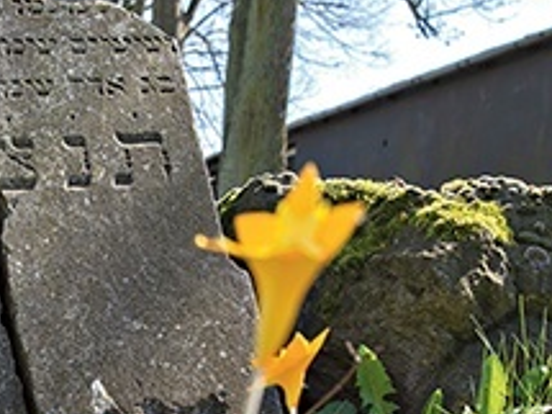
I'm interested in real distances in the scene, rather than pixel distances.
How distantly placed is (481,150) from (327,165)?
314cm

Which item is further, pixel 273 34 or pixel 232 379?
pixel 273 34

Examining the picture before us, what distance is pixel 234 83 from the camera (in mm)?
11028

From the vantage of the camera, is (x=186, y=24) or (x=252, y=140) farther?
(x=186, y=24)

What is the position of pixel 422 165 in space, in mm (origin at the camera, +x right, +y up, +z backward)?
(1724, 490, -14335)

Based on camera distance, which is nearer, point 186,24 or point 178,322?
point 178,322

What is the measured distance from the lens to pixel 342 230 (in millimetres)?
1076

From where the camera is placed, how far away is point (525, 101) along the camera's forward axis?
12956 millimetres

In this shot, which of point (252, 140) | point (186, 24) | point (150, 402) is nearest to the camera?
point (150, 402)

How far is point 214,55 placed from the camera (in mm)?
16862

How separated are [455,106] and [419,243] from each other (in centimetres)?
1049

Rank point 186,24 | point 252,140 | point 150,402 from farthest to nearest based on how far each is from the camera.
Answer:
point 186,24 → point 252,140 → point 150,402

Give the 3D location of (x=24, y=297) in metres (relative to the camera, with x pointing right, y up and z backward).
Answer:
(-0.72, -0.26, -3.29)

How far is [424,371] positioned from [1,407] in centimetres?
124

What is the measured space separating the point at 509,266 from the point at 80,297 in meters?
1.30

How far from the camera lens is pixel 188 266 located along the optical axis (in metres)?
3.48

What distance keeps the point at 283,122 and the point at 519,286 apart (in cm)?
674

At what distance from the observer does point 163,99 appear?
3651 millimetres

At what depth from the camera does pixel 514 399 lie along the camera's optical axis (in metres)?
3.30

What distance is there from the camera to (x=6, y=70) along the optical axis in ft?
11.6

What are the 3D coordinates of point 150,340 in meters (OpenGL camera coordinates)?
(-0.36, -0.39, -3.36)

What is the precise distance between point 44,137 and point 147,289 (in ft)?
1.83

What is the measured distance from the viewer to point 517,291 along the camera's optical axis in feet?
11.9
